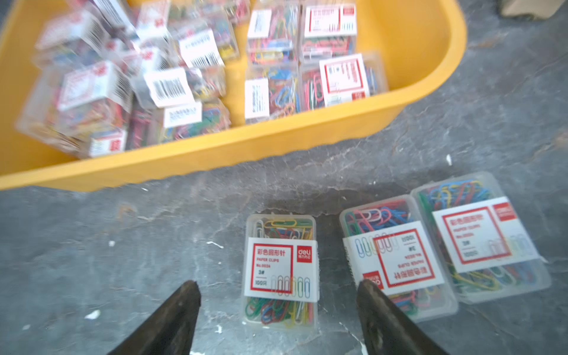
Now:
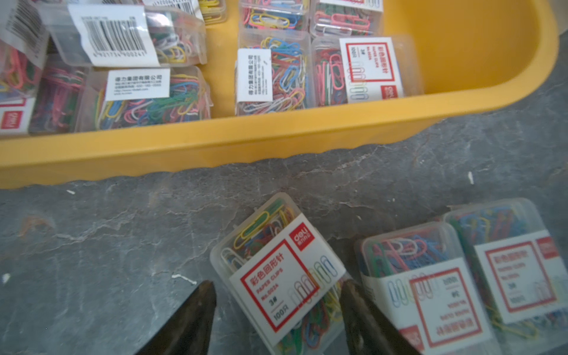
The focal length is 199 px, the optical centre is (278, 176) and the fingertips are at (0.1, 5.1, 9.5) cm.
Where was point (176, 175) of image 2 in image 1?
[208, 173]
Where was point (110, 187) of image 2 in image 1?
[167, 184]
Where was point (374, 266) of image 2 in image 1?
[347, 230]
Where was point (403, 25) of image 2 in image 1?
[377, 39]
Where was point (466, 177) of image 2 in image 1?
[444, 159]
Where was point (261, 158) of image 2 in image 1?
[264, 156]
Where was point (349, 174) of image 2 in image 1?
[336, 165]
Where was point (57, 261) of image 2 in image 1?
[138, 233]
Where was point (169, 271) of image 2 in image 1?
[205, 239]
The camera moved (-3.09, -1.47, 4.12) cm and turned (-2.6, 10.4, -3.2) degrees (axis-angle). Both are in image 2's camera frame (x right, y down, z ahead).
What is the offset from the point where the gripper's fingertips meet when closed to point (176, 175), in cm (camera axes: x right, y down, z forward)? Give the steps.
In image 1: (208, 173)
Lens distortion: small
Corrected for the turn = (208, 173) rotated by (2.6, -10.4, 3.2) degrees = (164, 158)
Shift in y = 158 − 175 = -17 px
Pixels from centre = 158 − 176 = -18 px
Depth = (focal length × move down − pixels from centre × move ahead) / shift = (199 × (-1.47) − (-18) × 4.12) / (-17) = (-292.53 − (-74.16)) / (-17) = -218.37 / (-17) = 12.8 cm
Right of the camera = (x − centre x) × depth / focal length = (176 − 278) × 12.8 / 199 = -6.6 cm
Down from the camera = (y − centre y) × depth / focal length = (175 − 176) × 12.8 / 199 = -0.1 cm
From the fingertips = (right, down, depth) − fingertips = (-6.6, -0.1, 12.8) − (0.1, 5.1, 9.5) = (-6.7, -5.2, 3.3) cm
If I closed now, would that point be between the fingertips? no
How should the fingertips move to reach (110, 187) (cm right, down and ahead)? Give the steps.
In image 1: (167, 184)
Lens distortion: small
Corrected for the turn = (167, 184) rotated by (2.6, -10.4, 3.2) degrees = (114, 167)
Shift in y = 167 − 187 = -20 px
Pixels from centre = 167 − 176 = -9 px
Depth = (focal length × move down − pixels from centre × move ahead) / shift = (199 × (-1.47) − (-9) × 4.12) / (-20) = (-292.53 − (-37.08)) / (-20) = -255.45 / (-20) = 12.8 cm
Right of the camera = (x − centre x) × depth / focal length = (110 − 278) × 12.8 / 199 = -10.8 cm
Down from the camera = (y − centre y) × depth / focal length = (187 − 176) × 12.8 / 199 = 0.7 cm
From the fingertips = (right, down, depth) − fingertips = (-10.8, 0.7, 12.8) − (0.1, 5.1, 9.5) = (-10.9, -4.4, 3.3) cm
If I closed now, would that point be between the fingertips? no
